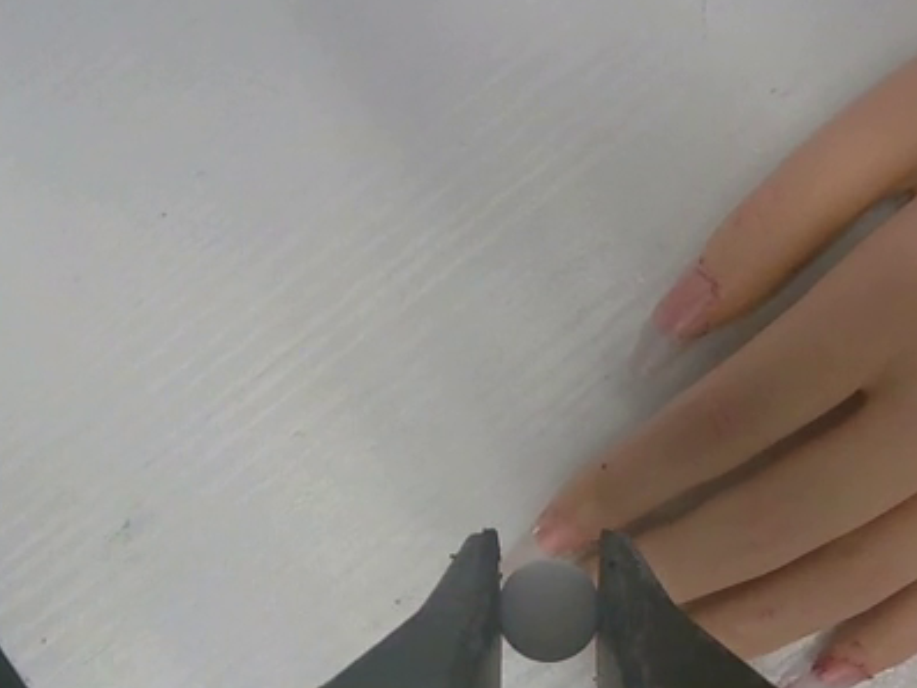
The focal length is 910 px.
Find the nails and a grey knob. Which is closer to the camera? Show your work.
Nails: pixel (691, 302), depth ≈ 17.1 cm
Grey knob: pixel (552, 615), depth ≈ 13.1 cm
Comparison: 13.1 < 17.1
Closer to the camera: grey knob
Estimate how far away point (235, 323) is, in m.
0.195
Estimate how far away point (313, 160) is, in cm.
19.1
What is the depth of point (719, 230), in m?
0.171
